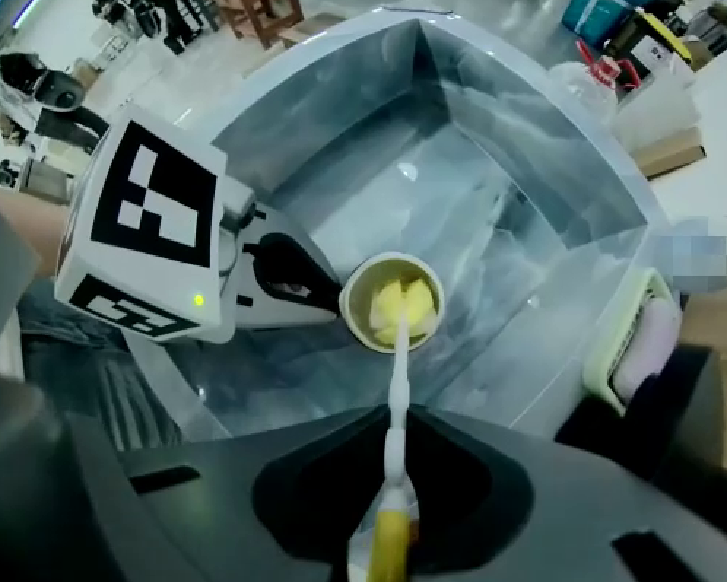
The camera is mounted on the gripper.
How much distance lies between the brush at [397, 382] and point [380, 121], point to point, in inches?
12.7
Give the 3D distance separating point [478, 241] and point [445, 216]. Give it in inches.
2.1
depth of point [482, 140]
Give it in inches.
9.4
Which is closer to the camera if you compare point [253, 283] and the brush at [397, 382]?
brush at [397, 382]
From the camera's point of view, is point [273, 225] or point [380, 121] farther away?
point [380, 121]
So is point [445, 216] further from the camera than 20 in, would you say?
No.
